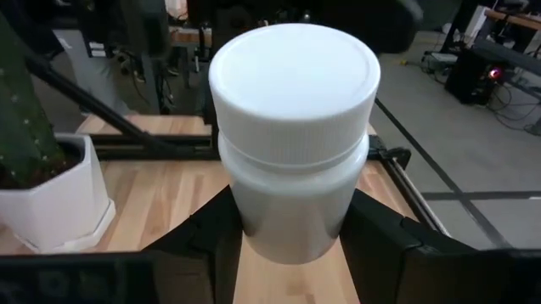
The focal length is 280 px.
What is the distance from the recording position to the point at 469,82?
9.645 ft

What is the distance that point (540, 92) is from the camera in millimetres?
2699

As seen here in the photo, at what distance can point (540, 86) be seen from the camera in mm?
2735

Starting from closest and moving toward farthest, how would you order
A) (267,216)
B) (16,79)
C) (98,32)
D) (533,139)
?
(267,216)
(98,32)
(16,79)
(533,139)

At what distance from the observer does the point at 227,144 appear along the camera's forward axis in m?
0.061

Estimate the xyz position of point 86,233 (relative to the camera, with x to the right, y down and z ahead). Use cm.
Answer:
(-27.6, 12.1, 40.9)

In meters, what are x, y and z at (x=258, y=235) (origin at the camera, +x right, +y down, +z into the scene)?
(-0.004, 0.025, 0.083)

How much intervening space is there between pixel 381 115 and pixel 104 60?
2.319m

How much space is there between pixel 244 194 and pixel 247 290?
37.1 cm

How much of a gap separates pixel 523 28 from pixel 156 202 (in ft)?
12.416

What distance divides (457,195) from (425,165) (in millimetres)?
325

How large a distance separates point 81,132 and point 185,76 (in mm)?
2244

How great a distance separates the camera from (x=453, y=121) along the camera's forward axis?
104.90 inches

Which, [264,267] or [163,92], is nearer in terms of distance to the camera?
[264,267]

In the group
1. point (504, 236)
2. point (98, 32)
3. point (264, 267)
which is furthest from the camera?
point (504, 236)

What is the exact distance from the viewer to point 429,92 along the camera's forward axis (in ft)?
10.489

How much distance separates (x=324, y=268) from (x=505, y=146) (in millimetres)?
2763

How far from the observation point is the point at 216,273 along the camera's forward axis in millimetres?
68

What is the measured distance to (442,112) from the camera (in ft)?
9.243

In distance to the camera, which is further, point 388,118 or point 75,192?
point 388,118

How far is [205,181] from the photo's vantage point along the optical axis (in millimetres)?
558

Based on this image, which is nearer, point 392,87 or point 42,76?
point 42,76

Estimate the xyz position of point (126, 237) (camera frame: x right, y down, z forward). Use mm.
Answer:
(-231, 137, 442)
